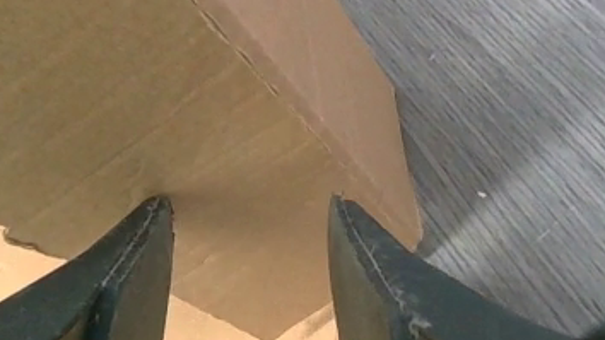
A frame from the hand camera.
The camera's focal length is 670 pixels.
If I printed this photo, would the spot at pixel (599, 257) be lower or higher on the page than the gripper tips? Lower
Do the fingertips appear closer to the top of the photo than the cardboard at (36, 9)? No
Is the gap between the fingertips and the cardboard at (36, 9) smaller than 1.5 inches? No
